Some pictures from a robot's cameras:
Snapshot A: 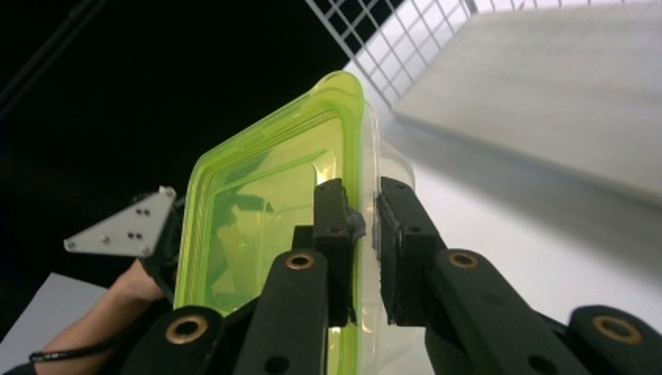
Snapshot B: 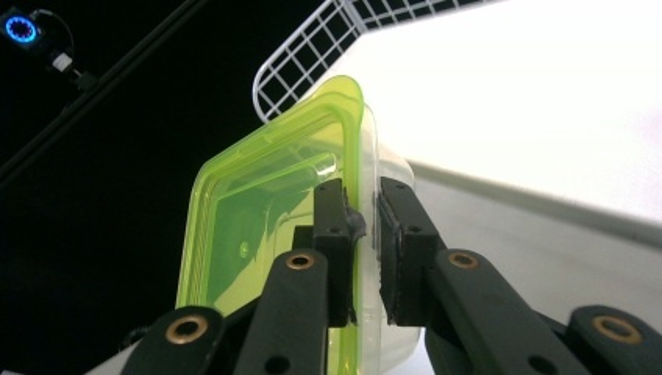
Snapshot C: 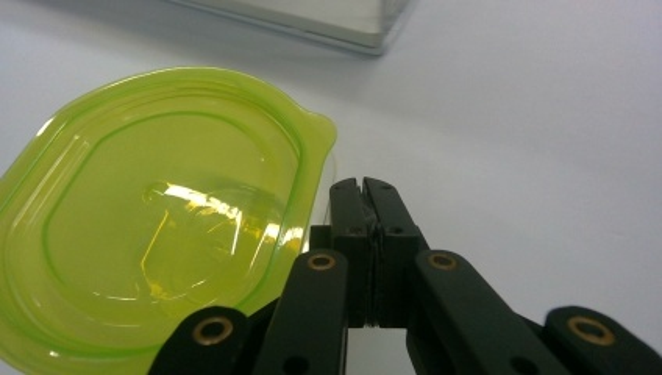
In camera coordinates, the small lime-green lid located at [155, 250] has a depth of 16.1 centimetres.
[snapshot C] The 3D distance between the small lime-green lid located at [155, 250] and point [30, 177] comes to 8.7 centimetres.
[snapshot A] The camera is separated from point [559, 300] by 20.2 centimetres.
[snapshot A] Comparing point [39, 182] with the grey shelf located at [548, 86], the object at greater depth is point [39, 182].
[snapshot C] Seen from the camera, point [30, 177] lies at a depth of 18.0 centimetres.
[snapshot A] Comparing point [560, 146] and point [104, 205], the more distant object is point [104, 205].
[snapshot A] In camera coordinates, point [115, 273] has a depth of 124.1 centimetres.
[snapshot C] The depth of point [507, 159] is 17.5 centimetres.
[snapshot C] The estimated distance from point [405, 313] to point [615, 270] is 12.5 centimetres.
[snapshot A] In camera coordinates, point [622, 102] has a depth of 22.7 centimetres.
